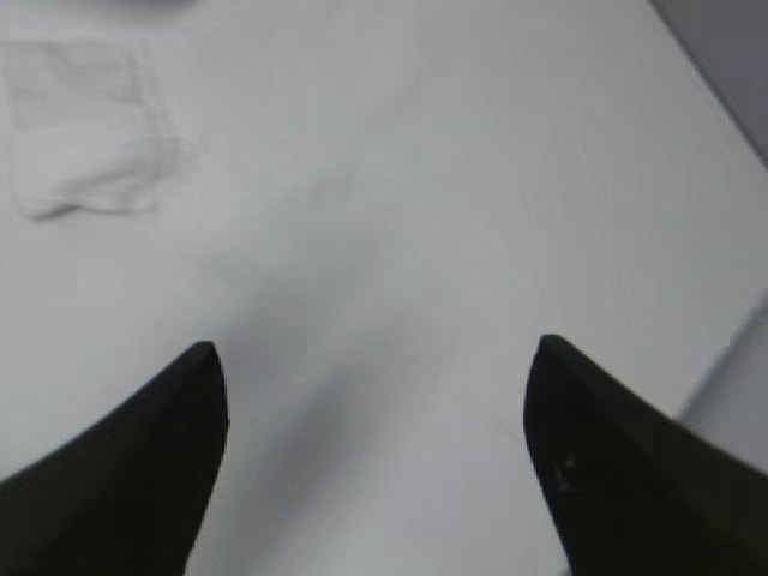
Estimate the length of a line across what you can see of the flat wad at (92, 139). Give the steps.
True size ≈ 8.2 cm
Endpoints: (85, 39), (98, 212)
Size in the image = √((98 - 85)² + (212 - 39)²) = 173 px
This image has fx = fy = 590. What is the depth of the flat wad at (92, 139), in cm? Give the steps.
Distance = focal length · true size / size in the image = 590 · 8.2 / 173 = 28.0 cm
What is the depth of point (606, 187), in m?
0.418
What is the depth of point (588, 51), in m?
0.390
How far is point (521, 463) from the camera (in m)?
0.436
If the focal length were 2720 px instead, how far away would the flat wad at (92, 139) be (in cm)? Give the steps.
Distance = focal length · true size / size in the image = 2720 · 8.2 / 173 = 128.9 cm
